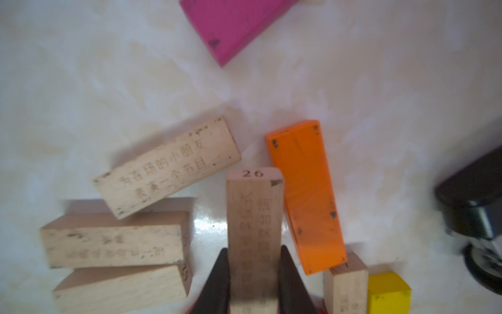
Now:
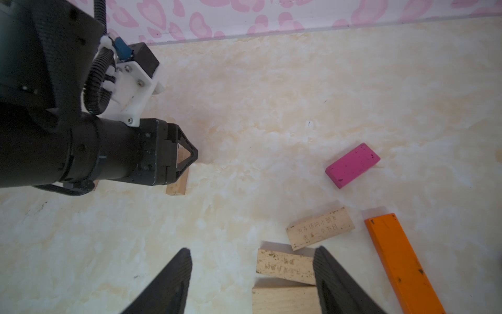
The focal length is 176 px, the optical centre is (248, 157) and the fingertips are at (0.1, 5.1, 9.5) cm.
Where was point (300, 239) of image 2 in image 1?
[129, 198]
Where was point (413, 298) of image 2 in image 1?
[312, 249]
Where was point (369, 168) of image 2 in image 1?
[289, 6]
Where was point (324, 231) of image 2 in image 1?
[178, 175]
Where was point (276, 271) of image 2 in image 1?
[92, 259]
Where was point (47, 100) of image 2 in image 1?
out of view
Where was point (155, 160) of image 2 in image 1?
out of view
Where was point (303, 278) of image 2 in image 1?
[146, 259]
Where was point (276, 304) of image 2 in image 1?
[103, 301]
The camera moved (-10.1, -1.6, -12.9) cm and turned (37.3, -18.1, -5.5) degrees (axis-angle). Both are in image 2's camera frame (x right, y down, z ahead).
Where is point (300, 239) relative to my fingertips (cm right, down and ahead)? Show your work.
Match in image 1: (129, 198)
Lens distortion: small
Without the rotation = (129, 198) rotated by (-37.3, 18.1, 5.5) degrees = (158, 327)
Shift in x = 158 − 300 = -142 px
Pixels from centre = 158 − 248 = -90 px
Depth = (focal length × move right − pixels from centre × move ahead) ÷ shift = (176 × (-10.1) − (-90) × (-12.9)) ÷ (-142) = (-1777.6 − 1161) ÷ (-142) = -2938.6 ÷ (-142) = 20.7 cm
Right of the camera ≈ 6.1 cm
Down from the camera ≈ 9.0 cm
From the fingertips = (right, down, depth) − fingertips = (6.1, 9.0, 20.7) − (0.1, 5.1, 9.5) = (6.0, 3.9, 11.2) cm
Would closing now pinch that exact spot? no
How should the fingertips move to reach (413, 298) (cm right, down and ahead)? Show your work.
Match in image 1: (312, 249)
Lens distortion: small
Without the rotation = (312, 249) rotated by (-37.3, 18.1, 5.5) degrees = (518, 700)
Shift in y = 700 − 298 = 402 px
Pixels from centre = 700 − 157 = 543 px
Depth = (focal length × move down − pixels from centre × move ahead) ÷ shift = (176 × (-1.6) − 543 × (-12.9)) ÷ 402 = (-281.6 − (-7004.7)) ÷ 402 = 6723.1 ÷ 402 = 16.7 cm
Right of the camera ≈ 15.7 cm
Down from the camera ≈ 12.5 cm
From the fingertips = (right, down, depth) − fingertips = (15.7, 12.5, 16.7) − (0.1, 5.1, 9.5) = (15.6, 7.4, 7.2) cm
Would closing now pinch that exact spot? no
